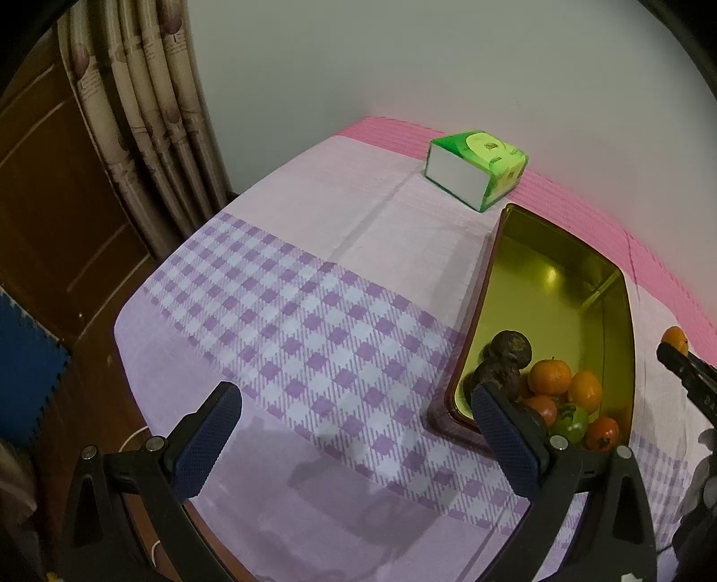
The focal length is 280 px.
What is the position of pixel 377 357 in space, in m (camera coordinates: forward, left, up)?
(0.210, -0.016, -0.040)

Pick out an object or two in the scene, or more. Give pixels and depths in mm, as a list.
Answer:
- tin (560, 278): 259 mm
- green tissue pack (477, 168): 275 mm
- green fruit (570, 420): 149 mm

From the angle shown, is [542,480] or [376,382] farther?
[376,382]

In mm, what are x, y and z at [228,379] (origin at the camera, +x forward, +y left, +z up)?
(197, 102, -59)

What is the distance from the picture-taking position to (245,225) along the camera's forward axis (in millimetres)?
289

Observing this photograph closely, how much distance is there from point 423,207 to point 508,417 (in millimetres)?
281

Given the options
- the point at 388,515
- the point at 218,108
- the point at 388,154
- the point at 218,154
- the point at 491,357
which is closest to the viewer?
the point at 388,515

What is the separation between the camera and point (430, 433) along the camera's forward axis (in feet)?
0.591

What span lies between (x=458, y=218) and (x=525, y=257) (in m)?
0.093

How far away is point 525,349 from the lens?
192 millimetres

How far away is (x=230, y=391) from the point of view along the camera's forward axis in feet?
0.306

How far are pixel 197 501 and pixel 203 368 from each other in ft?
0.366

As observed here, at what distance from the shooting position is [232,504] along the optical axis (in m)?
0.145

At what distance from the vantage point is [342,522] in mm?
145

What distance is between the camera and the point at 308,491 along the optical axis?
0.514 feet

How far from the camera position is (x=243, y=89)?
1.874 feet

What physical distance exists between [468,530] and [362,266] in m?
0.245

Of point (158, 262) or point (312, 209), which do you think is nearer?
point (312, 209)
